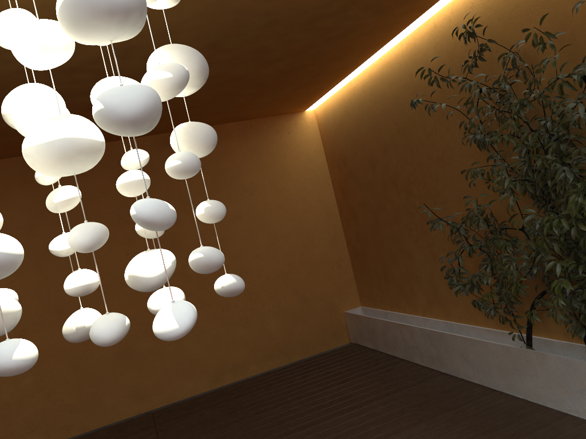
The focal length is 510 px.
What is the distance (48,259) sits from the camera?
17.6 feet

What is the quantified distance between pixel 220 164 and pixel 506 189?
374 cm

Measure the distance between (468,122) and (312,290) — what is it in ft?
10.1

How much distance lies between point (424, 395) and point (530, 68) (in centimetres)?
263

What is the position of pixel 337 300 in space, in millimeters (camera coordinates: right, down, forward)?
(567, 1022, 6406)

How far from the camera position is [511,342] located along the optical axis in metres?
4.02

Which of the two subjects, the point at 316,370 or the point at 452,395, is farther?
the point at 316,370

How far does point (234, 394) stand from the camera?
540 cm

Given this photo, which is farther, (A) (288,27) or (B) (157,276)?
(A) (288,27)

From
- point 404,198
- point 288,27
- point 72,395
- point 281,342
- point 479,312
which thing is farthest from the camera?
point 281,342

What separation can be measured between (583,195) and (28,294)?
5098mm

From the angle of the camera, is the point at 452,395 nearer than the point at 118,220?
Yes

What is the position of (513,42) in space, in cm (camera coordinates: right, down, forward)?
(147, -118, 338)

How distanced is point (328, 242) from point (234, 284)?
5.21 m

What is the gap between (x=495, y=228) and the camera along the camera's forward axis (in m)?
3.36

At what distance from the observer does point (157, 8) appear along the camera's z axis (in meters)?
1.30

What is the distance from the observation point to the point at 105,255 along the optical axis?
219 inches

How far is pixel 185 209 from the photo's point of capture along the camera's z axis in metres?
5.88

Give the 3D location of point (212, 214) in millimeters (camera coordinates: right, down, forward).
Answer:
(-198, -13, 1250)

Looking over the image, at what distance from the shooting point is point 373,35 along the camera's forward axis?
421cm

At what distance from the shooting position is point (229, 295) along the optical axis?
1268 millimetres

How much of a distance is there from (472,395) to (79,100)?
388 cm

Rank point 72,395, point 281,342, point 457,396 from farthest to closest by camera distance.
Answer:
1. point 281,342
2. point 72,395
3. point 457,396
